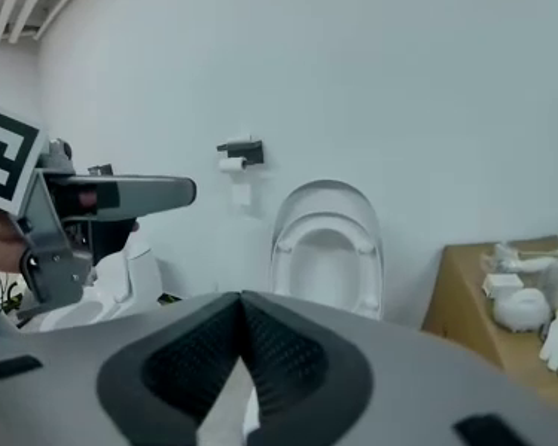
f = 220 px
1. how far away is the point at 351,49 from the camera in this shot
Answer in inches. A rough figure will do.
25 in
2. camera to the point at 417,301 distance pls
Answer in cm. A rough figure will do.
95 cm
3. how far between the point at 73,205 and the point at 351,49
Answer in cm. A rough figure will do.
88 cm
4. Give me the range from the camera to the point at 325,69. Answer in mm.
684 mm
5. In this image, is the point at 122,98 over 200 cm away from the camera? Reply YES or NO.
NO
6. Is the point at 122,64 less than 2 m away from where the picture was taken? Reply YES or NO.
YES
